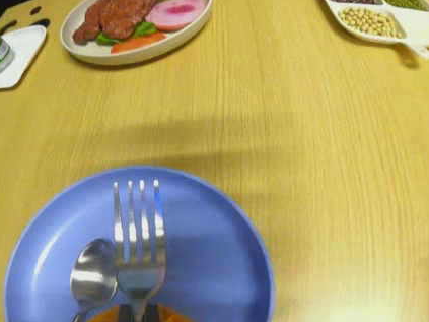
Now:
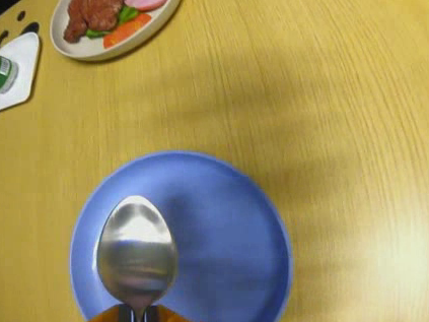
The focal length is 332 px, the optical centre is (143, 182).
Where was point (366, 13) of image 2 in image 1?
[379, 78]
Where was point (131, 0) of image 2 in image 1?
[152, 17]
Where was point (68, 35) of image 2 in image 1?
[78, 34]
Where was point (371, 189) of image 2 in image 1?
[353, 241]
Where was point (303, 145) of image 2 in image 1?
[293, 189]
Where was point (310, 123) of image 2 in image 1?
[304, 167]
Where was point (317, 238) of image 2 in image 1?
[292, 283]
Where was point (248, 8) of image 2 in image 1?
[268, 51]
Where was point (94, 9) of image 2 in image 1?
[113, 16]
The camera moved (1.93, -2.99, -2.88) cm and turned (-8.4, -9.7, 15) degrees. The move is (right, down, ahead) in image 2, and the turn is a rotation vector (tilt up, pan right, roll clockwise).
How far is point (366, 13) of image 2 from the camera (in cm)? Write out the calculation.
Same point in image 1: (379, 78)
Lens distortion: too large to triangulate
Estimated depth ≈ 21.4 cm
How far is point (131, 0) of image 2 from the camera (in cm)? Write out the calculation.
Same point in image 1: (152, 17)
Lens distortion: too large to triangulate
Estimated depth ≈ 35.6 cm
